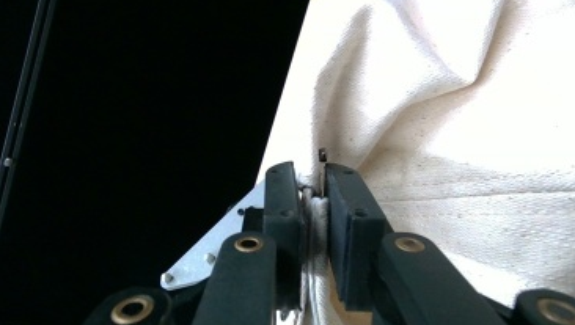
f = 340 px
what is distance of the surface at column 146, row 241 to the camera 1088 millimeters
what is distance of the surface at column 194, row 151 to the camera 1068 millimeters
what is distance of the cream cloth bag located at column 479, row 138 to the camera 165 millimeters
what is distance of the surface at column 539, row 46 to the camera 163 millimeters
